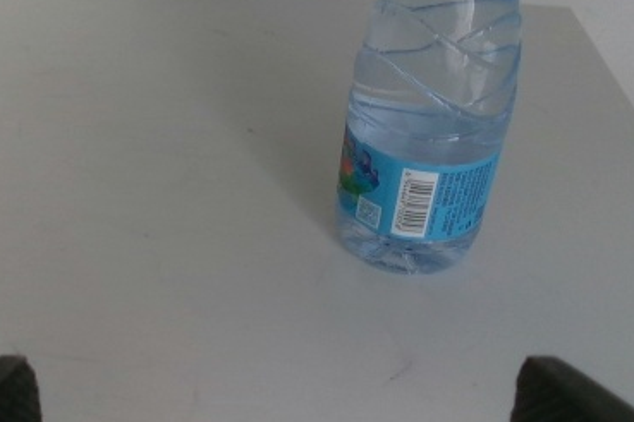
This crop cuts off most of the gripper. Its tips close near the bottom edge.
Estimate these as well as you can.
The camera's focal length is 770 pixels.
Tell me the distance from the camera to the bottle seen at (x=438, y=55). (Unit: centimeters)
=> 27.7
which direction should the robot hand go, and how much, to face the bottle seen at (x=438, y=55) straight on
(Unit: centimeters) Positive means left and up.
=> (-6.5, +2.6)
